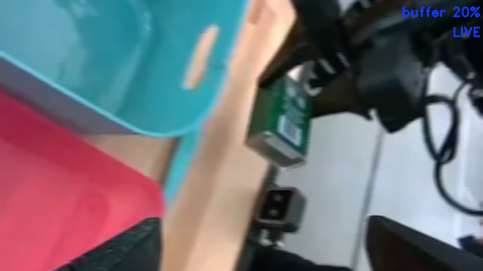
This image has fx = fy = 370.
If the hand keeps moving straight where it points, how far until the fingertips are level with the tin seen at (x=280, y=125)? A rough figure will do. 22 cm.
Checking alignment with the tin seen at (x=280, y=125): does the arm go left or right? Right.
